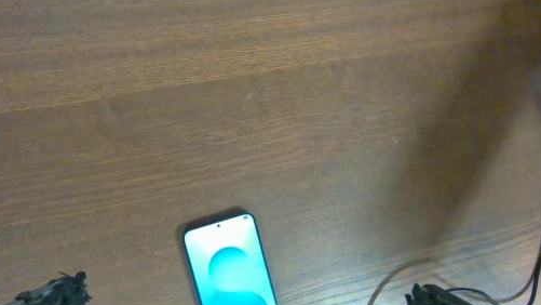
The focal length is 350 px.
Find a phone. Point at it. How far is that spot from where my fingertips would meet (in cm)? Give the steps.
Where the fingertips would meet: pixel (250, 300), depth ~ 9.5 cm
Phone: pixel (226, 256), depth ~ 35.1 cm
Ahead = object depth - fingertip depth = 35.1 - 9.5 = 25.6 cm
Right of the fingertips ~ -2.7 cm
Down from the fingertips ~ 4.7 cm
Total distance = sqrt(ahead**2 + right**2 + down**2) = sqrt(25.6**2 + (-2.7)**2 + 4.7**2) = 26.2 cm
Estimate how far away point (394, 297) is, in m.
0.409
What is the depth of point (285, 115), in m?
0.380
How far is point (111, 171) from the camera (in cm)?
33.4
